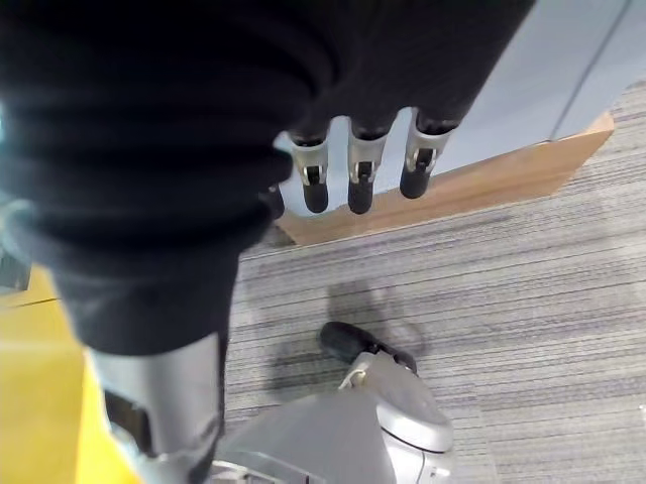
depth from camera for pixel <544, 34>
Roughly 10.3 inches from the viewpoint.
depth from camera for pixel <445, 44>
Roughly 3.0 inches from the viewpoint.
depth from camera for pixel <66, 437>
Roughly 17.0 inches from the viewpoint.
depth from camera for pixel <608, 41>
Roughly 10.9 inches from the viewpoint.
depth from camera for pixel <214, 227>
Roughly 2.4 inches from the viewpoint.
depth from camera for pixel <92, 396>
Roughly 17.4 inches from the viewpoint.
